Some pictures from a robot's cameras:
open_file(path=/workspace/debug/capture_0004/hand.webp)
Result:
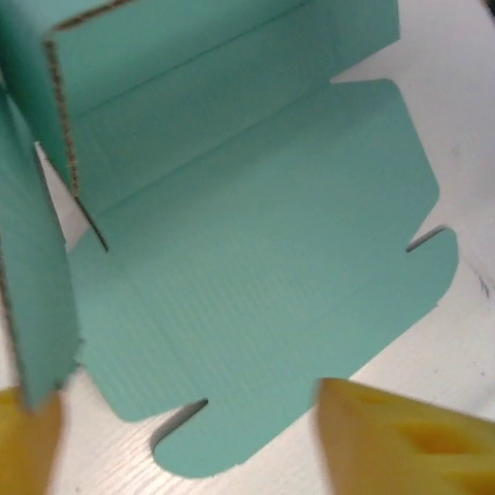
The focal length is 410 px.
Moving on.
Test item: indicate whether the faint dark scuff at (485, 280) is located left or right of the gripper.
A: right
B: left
A: right
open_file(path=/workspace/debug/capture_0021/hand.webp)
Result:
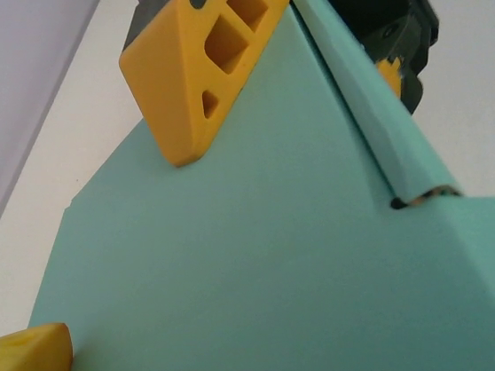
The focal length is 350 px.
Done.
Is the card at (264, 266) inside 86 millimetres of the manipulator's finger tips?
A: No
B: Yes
B: Yes
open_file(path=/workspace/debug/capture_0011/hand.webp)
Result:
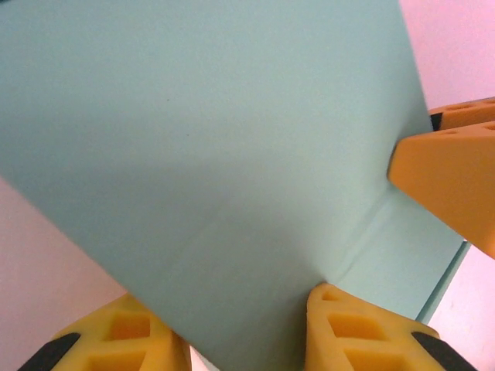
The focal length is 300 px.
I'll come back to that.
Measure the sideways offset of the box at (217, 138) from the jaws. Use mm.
8 millimetres to the left
